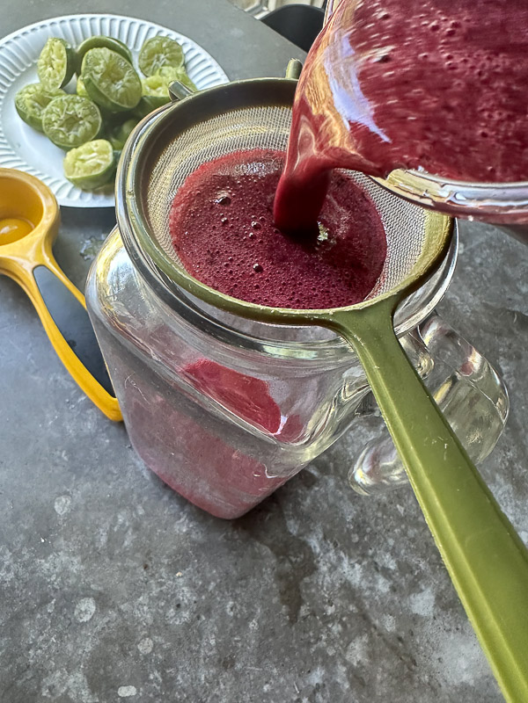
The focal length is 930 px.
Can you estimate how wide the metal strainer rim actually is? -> To fit around the metal strainer rim, the fingers should spread 13.0 centimeters.
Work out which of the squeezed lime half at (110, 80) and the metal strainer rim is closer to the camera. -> Looking at the squeezed lime half at (110, 80) and the metal strainer rim, what sits nearer the lens is the metal strainer rim.
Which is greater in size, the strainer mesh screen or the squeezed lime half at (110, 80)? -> By real-world size, the winner out of the strainer mesh screen and the squeezed lime half at (110, 80) is the strainer mesh screen.
